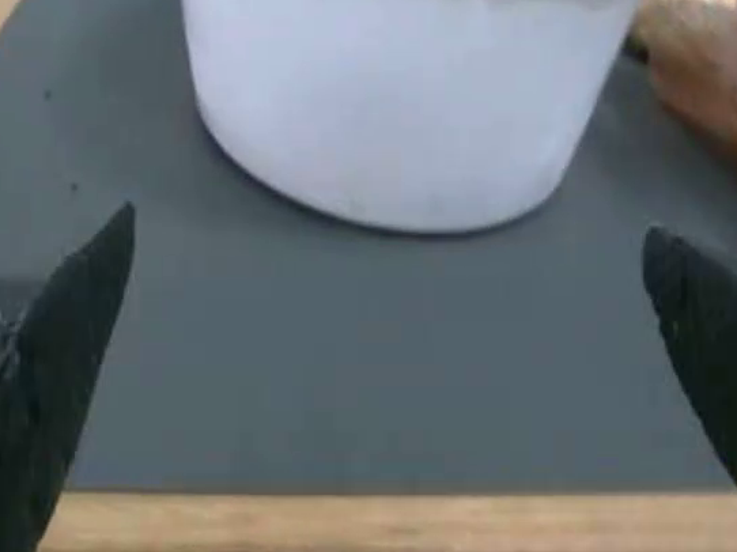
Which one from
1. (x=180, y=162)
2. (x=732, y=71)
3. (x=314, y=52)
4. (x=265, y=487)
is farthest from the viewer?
(x=732, y=71)

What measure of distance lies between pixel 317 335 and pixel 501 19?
99 millimetres

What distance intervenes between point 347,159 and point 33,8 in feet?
0.752

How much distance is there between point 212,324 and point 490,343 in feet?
0.316

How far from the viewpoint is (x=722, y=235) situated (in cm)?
30.9

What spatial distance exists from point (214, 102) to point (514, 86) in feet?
0.396

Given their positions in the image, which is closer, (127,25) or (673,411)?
(673,411)

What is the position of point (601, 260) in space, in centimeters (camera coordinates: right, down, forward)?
(9.7, -0.5, 28.1)

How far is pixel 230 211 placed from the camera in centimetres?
26.4

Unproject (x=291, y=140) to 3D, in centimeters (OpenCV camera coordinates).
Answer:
(-2.9, -3.8, 24.9)

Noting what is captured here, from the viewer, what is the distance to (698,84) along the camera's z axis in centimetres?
38.3

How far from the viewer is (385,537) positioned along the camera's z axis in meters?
0.184

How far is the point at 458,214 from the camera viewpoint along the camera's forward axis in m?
0.266

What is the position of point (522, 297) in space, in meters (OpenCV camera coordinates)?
(0.059, 0.006, 0.258)

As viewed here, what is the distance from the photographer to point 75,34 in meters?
0.348

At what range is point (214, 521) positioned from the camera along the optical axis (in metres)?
0.179

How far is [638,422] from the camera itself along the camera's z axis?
0.737 feet

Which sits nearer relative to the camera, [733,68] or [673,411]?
[673,411]

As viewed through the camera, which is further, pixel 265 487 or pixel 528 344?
pixel 528 344

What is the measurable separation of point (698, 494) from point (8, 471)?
0.643ft

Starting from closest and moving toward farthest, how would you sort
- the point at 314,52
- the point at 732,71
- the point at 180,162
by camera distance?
the point at 314,52 → the point at 180,162 → the point at 732,71

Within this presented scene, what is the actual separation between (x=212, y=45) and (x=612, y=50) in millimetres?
156

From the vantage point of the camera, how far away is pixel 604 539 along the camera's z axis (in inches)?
7.68
